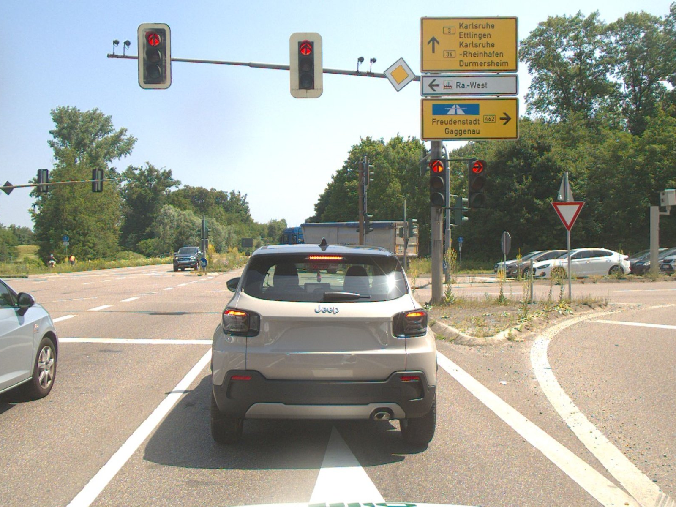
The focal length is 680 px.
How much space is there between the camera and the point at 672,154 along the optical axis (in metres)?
50.3

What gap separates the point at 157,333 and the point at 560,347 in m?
6.92

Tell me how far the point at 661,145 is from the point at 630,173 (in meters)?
2.84

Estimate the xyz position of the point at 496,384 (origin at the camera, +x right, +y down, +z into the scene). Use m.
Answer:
(1.84, 1.45, 7.95)

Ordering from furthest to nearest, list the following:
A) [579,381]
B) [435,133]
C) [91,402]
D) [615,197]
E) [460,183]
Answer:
[460,183]
[615,197]
[435,133]
[579,381]
[91,402]

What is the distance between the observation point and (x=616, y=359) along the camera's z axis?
9838 millimetres

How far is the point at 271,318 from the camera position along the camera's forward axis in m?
4.93

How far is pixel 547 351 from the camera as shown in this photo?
10489mm

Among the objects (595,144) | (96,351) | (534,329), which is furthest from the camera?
(595,144)

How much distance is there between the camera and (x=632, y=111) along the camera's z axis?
226 feet

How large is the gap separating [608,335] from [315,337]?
29.5ft

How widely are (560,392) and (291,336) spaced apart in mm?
3906

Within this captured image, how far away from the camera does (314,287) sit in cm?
735

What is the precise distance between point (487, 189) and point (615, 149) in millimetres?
11233

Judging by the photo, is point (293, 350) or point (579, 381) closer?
point (293, 350)

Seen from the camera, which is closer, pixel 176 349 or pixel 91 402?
pixel 91 402

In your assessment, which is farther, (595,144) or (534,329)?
(595,144)

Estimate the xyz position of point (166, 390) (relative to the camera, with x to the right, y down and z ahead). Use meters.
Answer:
(-1.84, 1.40, 7.30)

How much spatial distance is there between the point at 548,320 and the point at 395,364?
1021cm

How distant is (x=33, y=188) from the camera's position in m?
40.4

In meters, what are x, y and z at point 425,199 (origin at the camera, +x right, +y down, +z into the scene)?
(8.12, -4.85, 63.80)

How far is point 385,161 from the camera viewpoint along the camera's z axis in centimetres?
7022

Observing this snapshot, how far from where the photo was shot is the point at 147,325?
1328cm
